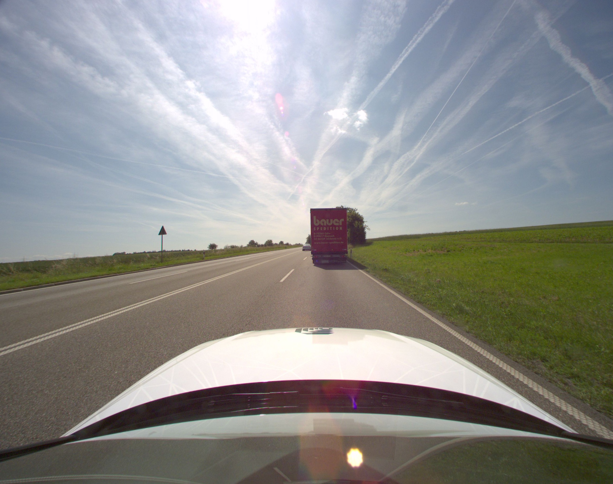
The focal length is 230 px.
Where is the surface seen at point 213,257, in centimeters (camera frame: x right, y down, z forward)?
(-1092, 188, 2577)

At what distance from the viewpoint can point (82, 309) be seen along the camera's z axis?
5643 mm

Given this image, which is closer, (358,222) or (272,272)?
(272,272)

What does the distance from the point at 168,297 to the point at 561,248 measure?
1043 inches

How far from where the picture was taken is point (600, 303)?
5.19 meters

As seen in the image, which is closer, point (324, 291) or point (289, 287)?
point (324, 291)

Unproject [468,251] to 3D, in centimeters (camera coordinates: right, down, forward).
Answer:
(1585, 110, 2307)

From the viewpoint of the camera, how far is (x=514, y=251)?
19.5 metres

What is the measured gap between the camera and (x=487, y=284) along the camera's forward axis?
770 cm

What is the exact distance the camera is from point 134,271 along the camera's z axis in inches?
556

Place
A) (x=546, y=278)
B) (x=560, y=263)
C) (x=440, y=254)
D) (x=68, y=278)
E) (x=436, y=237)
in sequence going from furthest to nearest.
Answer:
(x=436, y=237) → (x=440, y=254) → (x=560, y=263) → (x=68, y=278) → (x=546, y=278)

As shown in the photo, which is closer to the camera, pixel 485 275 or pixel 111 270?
pixel 485 275

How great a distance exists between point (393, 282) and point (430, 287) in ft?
5.60

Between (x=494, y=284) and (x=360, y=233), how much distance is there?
36.2 m

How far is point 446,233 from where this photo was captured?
188 feet

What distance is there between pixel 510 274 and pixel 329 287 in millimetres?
7754

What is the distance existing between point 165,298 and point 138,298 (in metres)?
0.76

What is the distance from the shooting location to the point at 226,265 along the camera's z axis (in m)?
17.2

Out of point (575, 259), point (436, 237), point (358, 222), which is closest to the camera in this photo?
point (575, 259)

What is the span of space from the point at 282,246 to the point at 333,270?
6220 cm

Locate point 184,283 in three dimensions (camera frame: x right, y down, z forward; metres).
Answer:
(-5.14, 1.72, 9.33)

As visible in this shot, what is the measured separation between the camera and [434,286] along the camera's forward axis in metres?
7.54

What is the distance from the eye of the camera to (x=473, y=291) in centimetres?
696
